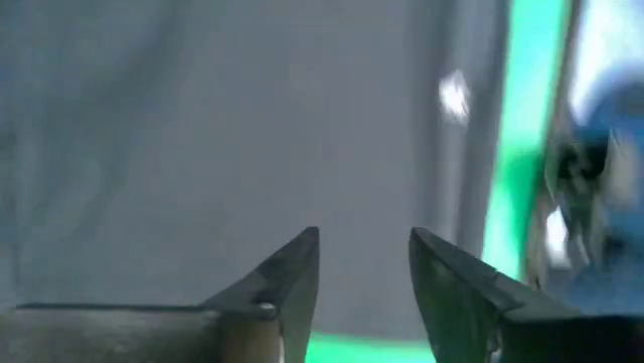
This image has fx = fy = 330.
**Question:** i need the depth for pixel (x=272, y=119)
I need it in centimeters. Tell me briefly.
**Answer:** 21.5cm from the camera.

**Question:** I'm wondering how far pixel (x=324, y=138) is from pixel (x=272, y=119). I need it in centimeters. Tell me briefly.
**Answer:** Around 3.7cm, point to point.

**Question:** depth of pixel (x=242, y=46)
I need it in centimeters. Answer in a sentence.
**Answer:** It's about 21.2cm away.

